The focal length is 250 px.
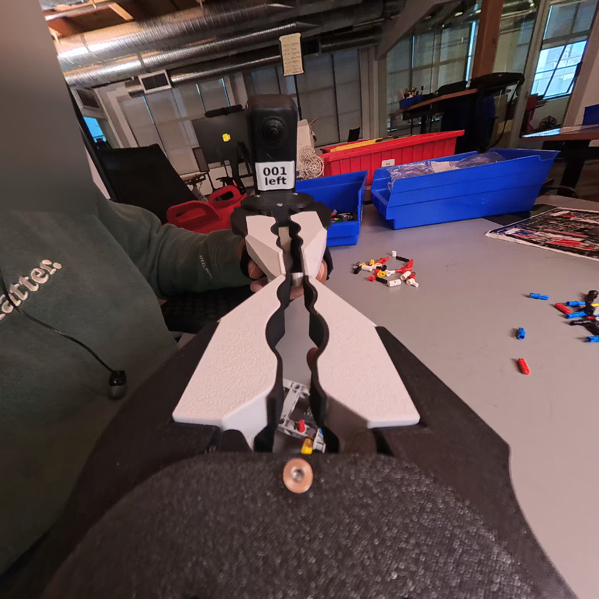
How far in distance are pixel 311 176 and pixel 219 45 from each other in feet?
18.198

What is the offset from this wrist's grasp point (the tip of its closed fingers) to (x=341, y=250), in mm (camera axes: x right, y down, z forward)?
(84, -82, 345)

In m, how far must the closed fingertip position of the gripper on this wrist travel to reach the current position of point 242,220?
0.095

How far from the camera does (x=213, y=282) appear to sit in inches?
15.36

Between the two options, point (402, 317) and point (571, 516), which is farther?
point (402, 317)

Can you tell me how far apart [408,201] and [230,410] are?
54.6 centimetres

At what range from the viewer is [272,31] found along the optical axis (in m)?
4.345

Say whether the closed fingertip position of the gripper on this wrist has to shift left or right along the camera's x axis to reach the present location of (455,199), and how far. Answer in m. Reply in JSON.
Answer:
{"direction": "right", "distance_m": 0.307}

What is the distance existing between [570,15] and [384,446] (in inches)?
287.08

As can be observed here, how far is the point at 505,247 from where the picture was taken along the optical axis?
1.294 feet

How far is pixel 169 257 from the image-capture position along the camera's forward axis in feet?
1.293

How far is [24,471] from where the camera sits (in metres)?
0.138

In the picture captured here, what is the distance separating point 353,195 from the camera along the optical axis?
705mm

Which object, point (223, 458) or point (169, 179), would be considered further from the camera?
point (169, 179)

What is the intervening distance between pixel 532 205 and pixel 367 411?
0.652 meters

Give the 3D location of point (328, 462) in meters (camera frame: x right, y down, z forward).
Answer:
(0.006, 0.033, 0.052)

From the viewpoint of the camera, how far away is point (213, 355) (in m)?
0.081

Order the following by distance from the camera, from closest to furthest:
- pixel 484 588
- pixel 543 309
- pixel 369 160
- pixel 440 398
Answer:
pixel 484 588 → pixel 440 398 → pixel 543 309 → pixel 369 160

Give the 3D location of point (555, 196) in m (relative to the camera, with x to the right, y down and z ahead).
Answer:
(0.560, -0.225, 0.549)

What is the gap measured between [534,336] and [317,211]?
237 mm

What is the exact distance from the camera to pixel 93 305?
0.733 feet

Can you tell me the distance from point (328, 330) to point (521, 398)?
0.197 m

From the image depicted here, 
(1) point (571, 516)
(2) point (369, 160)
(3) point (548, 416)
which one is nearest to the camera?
(1) point (571, 516)

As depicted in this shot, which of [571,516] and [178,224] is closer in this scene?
[571,516]

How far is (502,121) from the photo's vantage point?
163.64 inches

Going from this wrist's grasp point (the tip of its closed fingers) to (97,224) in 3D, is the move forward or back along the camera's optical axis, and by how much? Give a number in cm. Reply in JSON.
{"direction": "forward", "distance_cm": 12.2}

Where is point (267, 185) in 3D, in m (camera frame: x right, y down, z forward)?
(-0.033, -0.119, 0.263)
